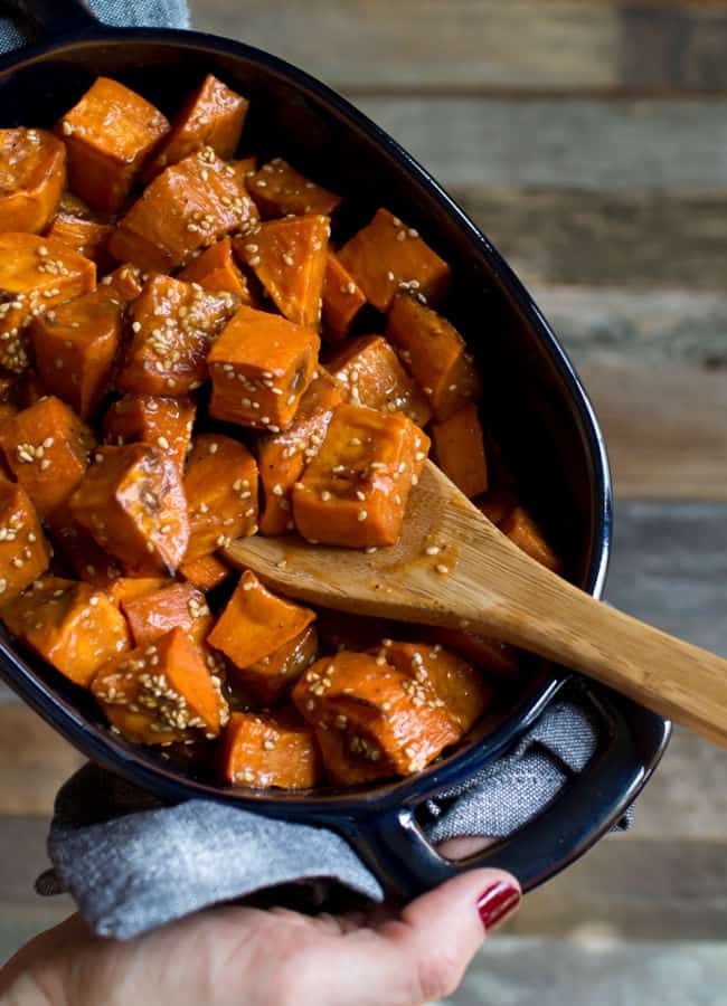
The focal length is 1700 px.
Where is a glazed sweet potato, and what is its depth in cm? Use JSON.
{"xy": [182, 214], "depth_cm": 38.8}
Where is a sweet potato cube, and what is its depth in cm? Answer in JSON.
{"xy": [294, 452], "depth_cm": 37.8}
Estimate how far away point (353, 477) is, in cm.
37.2
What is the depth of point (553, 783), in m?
0.370
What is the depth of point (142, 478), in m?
0.360
